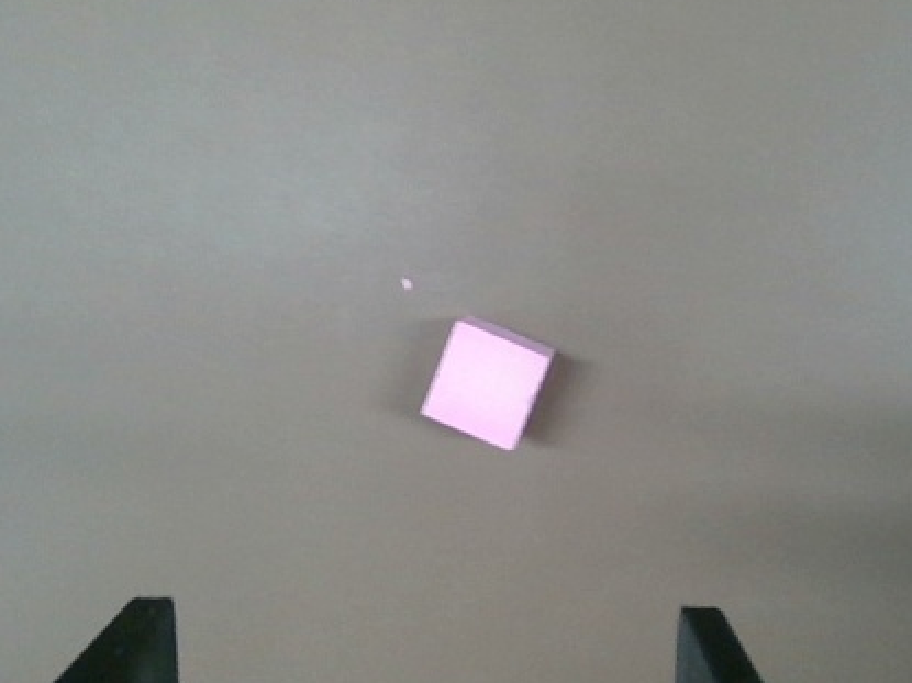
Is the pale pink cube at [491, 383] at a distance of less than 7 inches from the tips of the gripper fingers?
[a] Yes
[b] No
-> [b]
